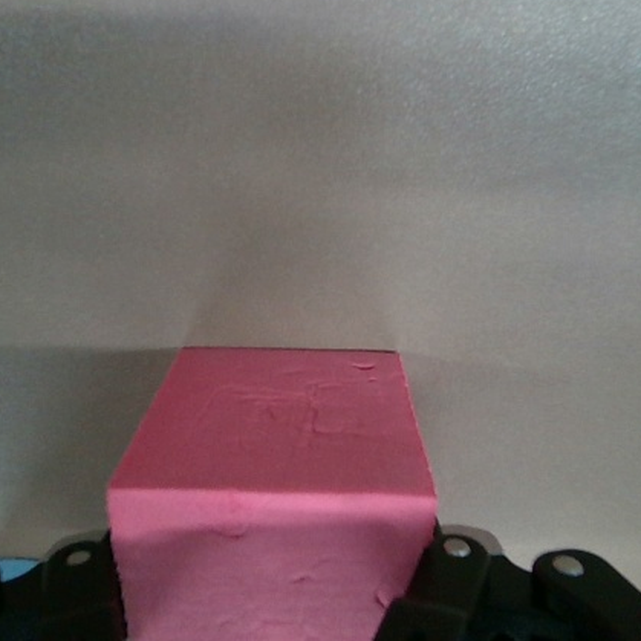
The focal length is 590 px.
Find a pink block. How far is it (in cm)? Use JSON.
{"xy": [273, 499], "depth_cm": 10.2}
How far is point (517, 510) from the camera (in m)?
0.182
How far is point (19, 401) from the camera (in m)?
0.164
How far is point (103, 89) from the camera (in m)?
0.135
